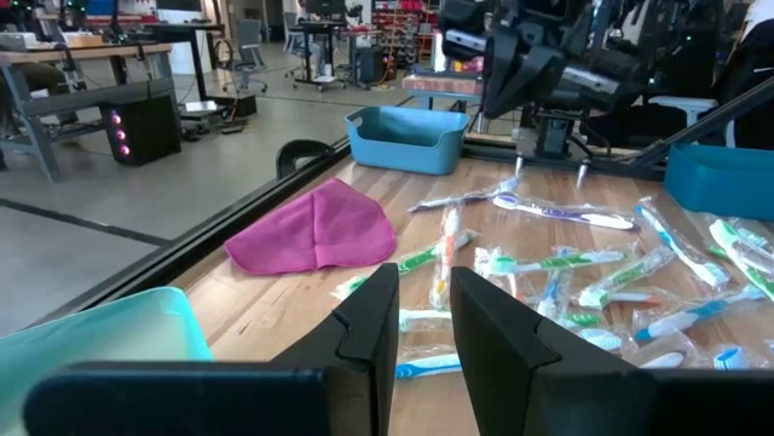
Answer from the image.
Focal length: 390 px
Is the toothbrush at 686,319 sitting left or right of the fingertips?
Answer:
right
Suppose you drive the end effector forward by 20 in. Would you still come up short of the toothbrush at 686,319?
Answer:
nope
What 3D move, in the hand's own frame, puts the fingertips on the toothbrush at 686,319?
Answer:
right: 9.8 in, then down: 5.5 in, then forward: 7.7 in
